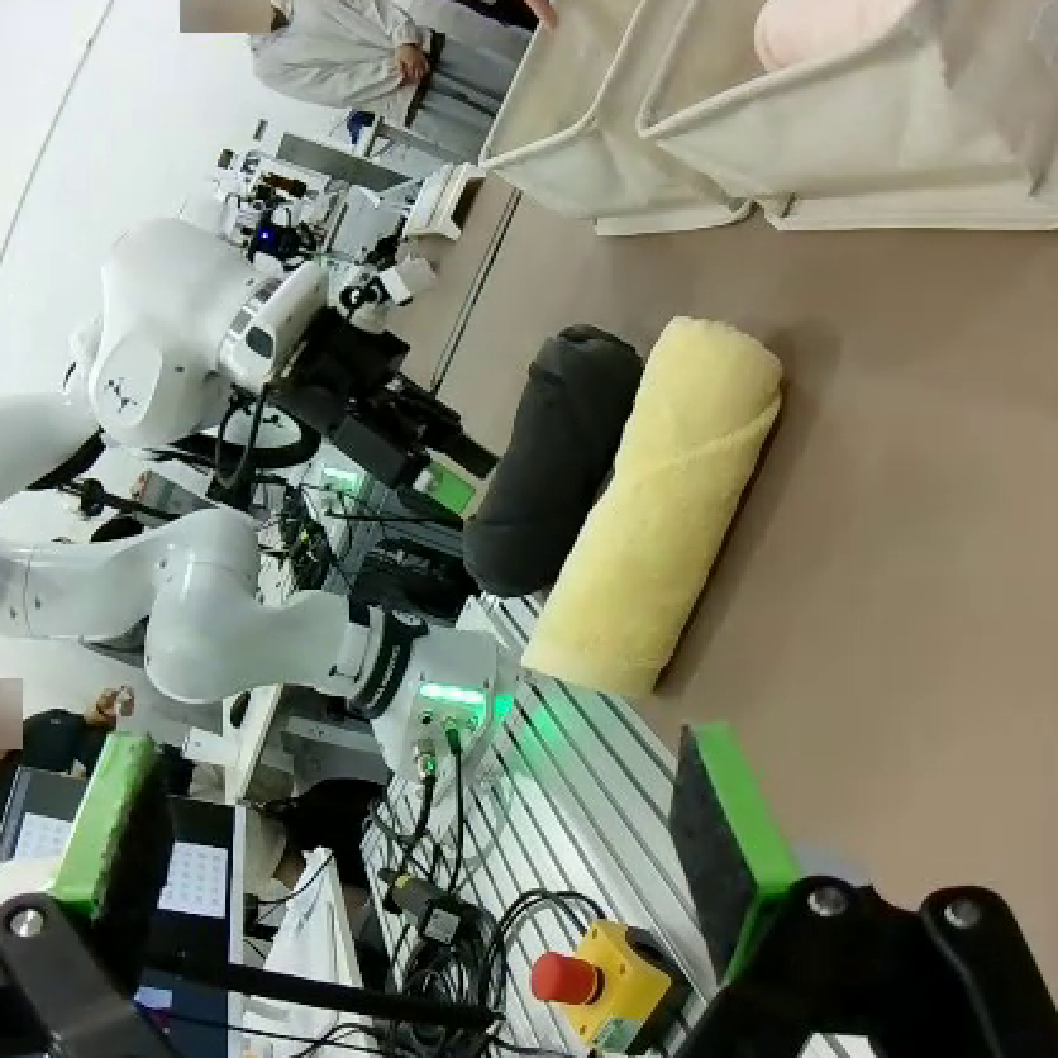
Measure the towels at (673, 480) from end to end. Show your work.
Real size ≈ 21.4 cm
Edge pixels: (587, 686), (737, 329)
Apparent size = √((737 - 587)² + (686 - 329)²) = 387 px
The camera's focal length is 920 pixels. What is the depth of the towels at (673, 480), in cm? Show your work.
Depth = focal length × real size / apparent size = 920 × 21.4 / 387 = 50.9 cm
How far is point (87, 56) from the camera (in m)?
4.023
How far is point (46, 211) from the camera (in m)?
4.121
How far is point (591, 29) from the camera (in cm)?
79.0
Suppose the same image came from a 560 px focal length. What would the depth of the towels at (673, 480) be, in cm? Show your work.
Depth = focal length × real size / apparent size = 560 × 21.4 / 387 = 31.0 cm
